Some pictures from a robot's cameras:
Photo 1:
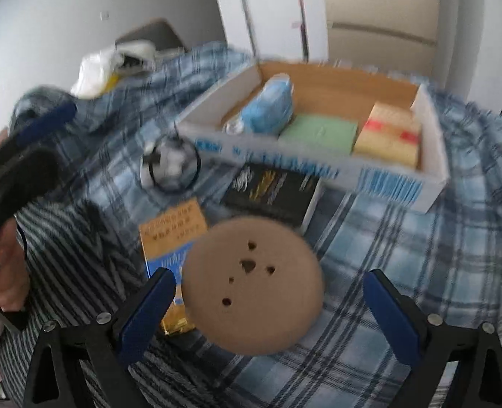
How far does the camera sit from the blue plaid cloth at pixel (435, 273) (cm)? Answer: ~11.6 cm
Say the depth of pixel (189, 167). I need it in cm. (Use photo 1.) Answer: ~21.3 cm
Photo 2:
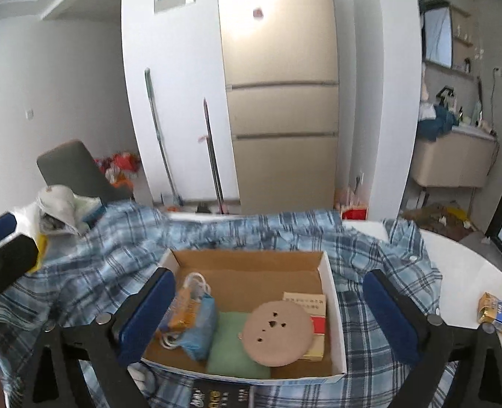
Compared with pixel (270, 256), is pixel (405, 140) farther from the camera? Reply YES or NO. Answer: YES
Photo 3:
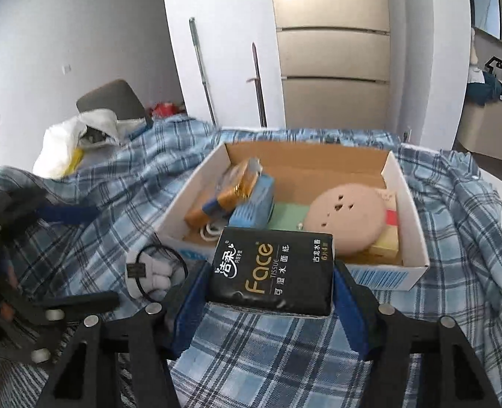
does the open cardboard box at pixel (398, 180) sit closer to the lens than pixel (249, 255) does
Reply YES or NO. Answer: NO
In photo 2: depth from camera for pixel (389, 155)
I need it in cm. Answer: ~108.9 cm
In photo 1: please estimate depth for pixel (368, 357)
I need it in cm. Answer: ~9.8 cm
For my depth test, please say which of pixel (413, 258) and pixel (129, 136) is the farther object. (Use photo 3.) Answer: pixel (129, 136)
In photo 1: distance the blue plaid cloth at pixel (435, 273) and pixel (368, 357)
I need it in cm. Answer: ~7.6 cm
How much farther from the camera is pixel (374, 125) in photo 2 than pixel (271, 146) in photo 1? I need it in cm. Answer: 92.0 cm
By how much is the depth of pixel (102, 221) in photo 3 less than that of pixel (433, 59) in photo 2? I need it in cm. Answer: 72.7 cm
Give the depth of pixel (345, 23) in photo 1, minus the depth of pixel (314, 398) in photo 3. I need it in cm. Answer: 60.7 cm
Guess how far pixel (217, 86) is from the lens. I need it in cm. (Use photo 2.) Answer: ~140.3 cm
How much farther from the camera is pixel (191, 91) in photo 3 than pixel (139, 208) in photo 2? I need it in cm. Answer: 118.5 cm
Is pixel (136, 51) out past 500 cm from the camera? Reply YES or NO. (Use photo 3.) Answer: NO
